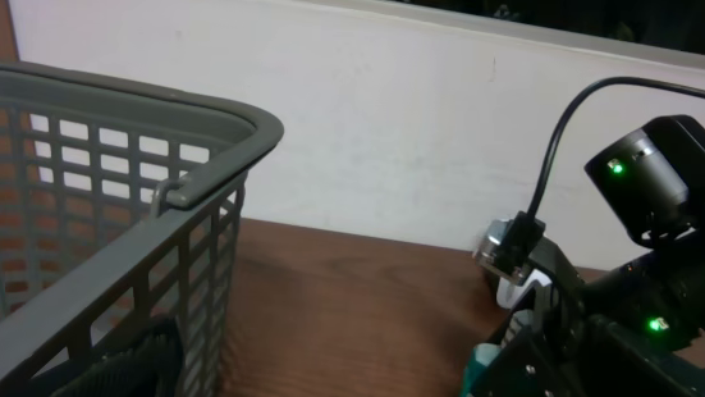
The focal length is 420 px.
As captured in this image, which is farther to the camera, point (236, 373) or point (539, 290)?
point (236, 373)

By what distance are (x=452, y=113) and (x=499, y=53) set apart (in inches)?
4.32

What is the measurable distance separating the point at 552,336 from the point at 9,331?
0.903 ft

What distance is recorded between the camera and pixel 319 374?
17.66 inches

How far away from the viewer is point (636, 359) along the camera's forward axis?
0.235 ft

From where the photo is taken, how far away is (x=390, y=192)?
0.695m

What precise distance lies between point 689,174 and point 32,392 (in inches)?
11.94

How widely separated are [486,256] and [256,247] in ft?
1.434

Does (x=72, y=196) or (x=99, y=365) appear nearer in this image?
(x=99, y=365)

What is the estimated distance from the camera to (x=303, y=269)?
0.615 meters

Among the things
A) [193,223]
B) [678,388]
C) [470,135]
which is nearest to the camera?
[678,388]

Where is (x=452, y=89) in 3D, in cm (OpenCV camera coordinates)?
(15.2, -16.6, 61.9)

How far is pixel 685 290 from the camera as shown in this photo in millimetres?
235

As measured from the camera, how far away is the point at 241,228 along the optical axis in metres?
0.699

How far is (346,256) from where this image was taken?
0.660 meters

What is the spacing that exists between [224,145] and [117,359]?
0.267m

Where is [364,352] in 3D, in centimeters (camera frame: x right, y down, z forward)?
(1.4, 17.8, 48.4)

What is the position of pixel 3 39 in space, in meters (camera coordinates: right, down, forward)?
(-0.495, -0.227, 0.612)

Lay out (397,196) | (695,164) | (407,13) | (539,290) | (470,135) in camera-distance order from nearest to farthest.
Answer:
(695,164)
(539,290)
(407,13)
(470,135)
(397,196)

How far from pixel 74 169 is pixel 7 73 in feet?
0.287

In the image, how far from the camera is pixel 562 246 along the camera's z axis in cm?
71.3

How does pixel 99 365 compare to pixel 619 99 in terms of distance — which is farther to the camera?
pixel 619 99

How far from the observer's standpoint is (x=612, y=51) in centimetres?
59.0
